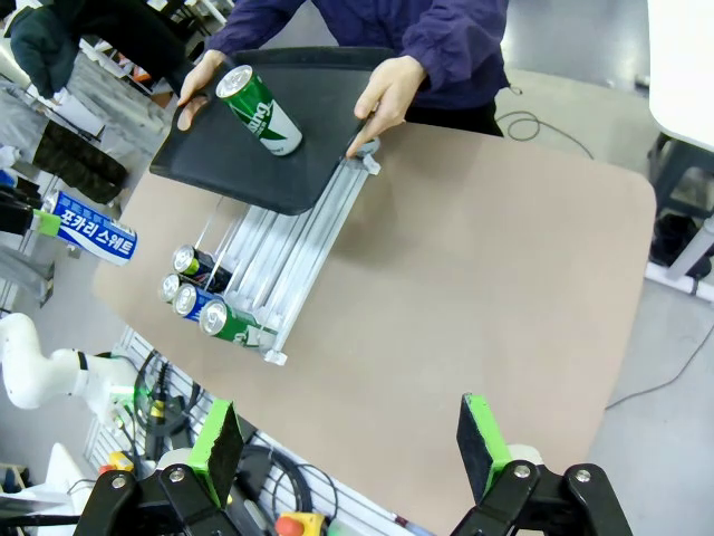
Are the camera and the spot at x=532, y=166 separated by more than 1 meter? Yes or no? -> No.
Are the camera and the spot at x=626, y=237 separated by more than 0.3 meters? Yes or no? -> Yes.
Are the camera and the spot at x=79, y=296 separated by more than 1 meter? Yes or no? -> Yes.
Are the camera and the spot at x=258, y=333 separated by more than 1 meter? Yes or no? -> No.
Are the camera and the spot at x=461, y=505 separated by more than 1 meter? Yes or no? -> No.
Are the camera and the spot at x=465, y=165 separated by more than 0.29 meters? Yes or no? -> Yes.
